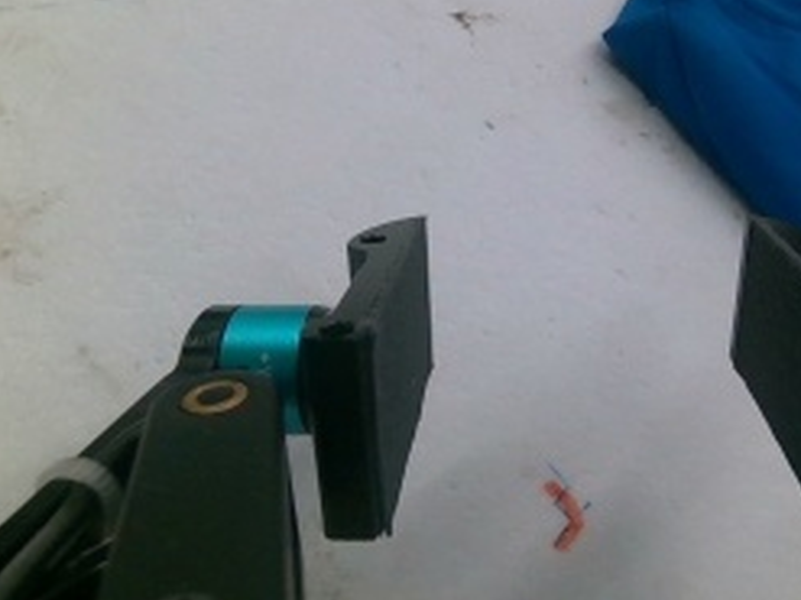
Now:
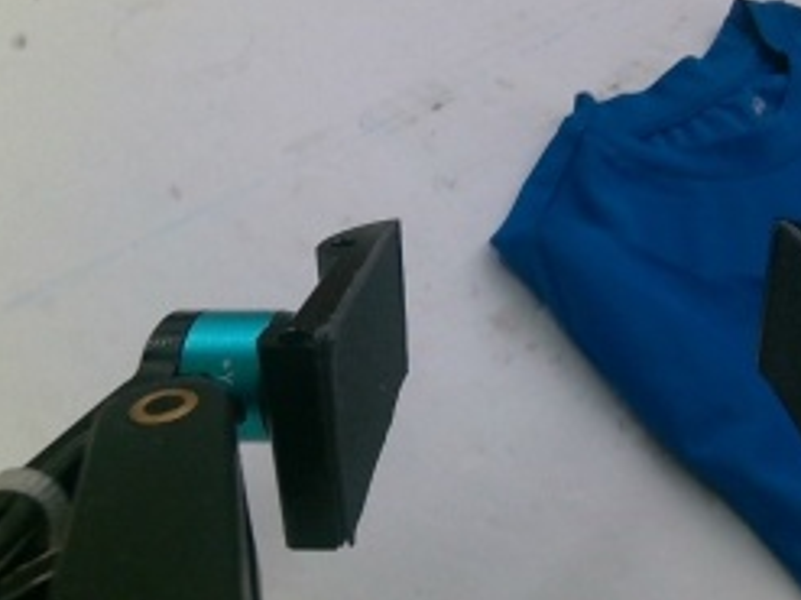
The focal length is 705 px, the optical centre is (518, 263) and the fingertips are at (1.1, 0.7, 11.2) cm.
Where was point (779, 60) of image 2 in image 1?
out of view
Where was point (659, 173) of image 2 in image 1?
[759, 16]
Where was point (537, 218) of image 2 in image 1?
[645, 29]
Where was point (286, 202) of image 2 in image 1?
out of view
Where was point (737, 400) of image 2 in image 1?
out of view
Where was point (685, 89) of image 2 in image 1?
out of view
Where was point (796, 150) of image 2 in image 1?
out of view
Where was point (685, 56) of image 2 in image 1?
out of view
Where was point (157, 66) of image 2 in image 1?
out of view
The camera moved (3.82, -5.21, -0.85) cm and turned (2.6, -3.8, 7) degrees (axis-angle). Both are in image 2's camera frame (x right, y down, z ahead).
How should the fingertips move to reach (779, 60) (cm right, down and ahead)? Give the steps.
In image 1: out of view, so can't triangulate
Depth by eye ≈ 31.0 cm
Right of the camera = (x − centre x) × depth ÷ focal length = (779 − 518) × 31.0 ÷ 705 = 11.5 cm
Down from the camera = (y − centre y) × depth ÷ focal length = (60 − 263) × 31.0 ÷ 705 = -8.9 cm
Offset = (right, down, depth) − fingertips = (11.5, -8.9, 31.0) − (1.1, 0.7, 11.2) = (10.4, -9.6, 19.8) cm
Is that point where the fingertips would close? no
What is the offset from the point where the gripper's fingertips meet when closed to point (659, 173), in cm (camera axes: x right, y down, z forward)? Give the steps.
In image 1: (759, 16)
Lens distortion: small
Without the rotation = (759, 16) rotated by (-2.6, 3.8, -7) degrees = (777, 16)
Disparity in y = 16 − 173 = -157 px
Pixels from centre = 16 − 263 = -247 px
Depth = (focal length × move down − pixels from centre × move ahead) ÷ disparity = (705 × (-5.21) − (-247) × (-0.85)) ÷ (-157) = (-3673.05 − 209.95) ÷ (-157) = -3883 ÷ (-157) = 24.7 cm
Right of the camera = (x − centre x) × depth ÷ focal length = (659 − 518) × 24.7 ÷ 705 = 4.9 cm
Down from the camera = (y − centre y) × depth ÷ focal length = (173 − 263) × 24.7 ÷ 705 = -3.2 cm
Offset = (right, down, depth) − fingertips = (4.9, -3.2, 24.7) − (1.1, 0.7, 11.2) = (3.8, -3.9, 13.5) cm
Is that point where the fingertips would close? no
